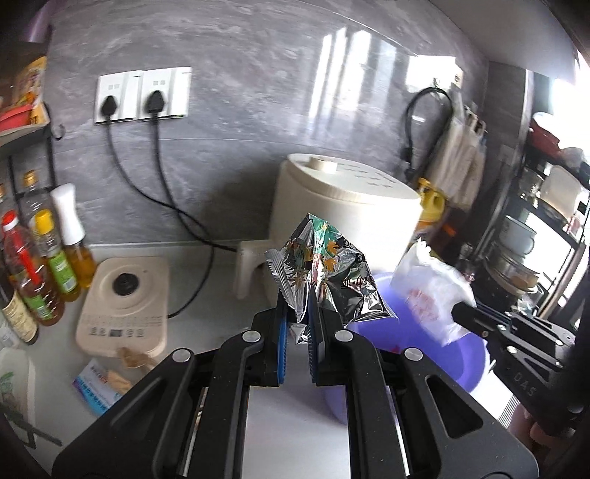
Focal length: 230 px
The z-distance from the camera to the surface at (195, 114) is 12.3 inches.
The foil snack wrapper seen at (325, 273) appears at a camera distance of 5.0 inches.
Depth comparison of the surface at (378, 151) and the surface at (205, 171): the farther is the surface at (378, 151).
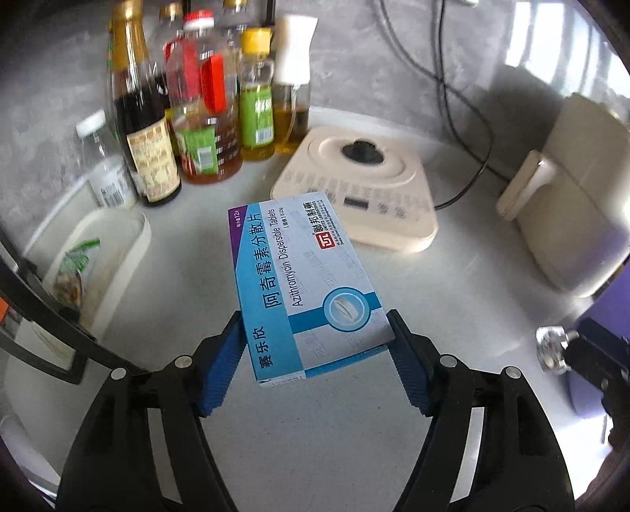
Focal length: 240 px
The z-distance from the camera to the cream induction cooker seen at (362, 197) is 9.4 inches.
The surface at (343, 377) appears at a camera distance of 6.0 inches.
Depth comparison of the surface at (399, 137) and the surface at (180, 204): the farther is the surface at (399, 137).
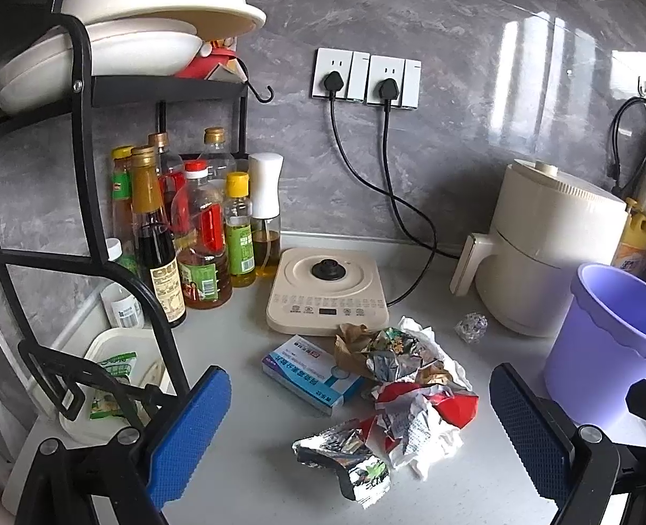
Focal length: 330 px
The z-distance from the camera to the white tray seen at (148, 346) is 14.9 inches.
The purple bucket seen at (614, 340) appears at a camera distance of 8.8 inches.
Depth comparison of the silver foil packet seen at (349, 460) and the surface at (202, 76): the farther is the surface at (202, 76).
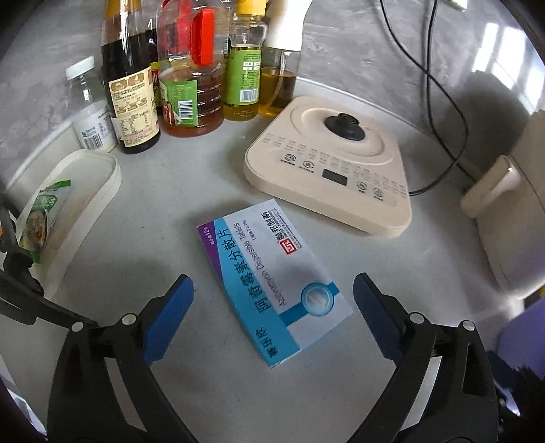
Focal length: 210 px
The z-distance from the camera to the surface at (305, 217) is 7.3 inches.
The surface at (190, 211) appears at a camera distance of 6.8 inches.
Depth comparison of the surface at (402, 126) and the surface at (104, 178): the farther is the surface at (402, 126).
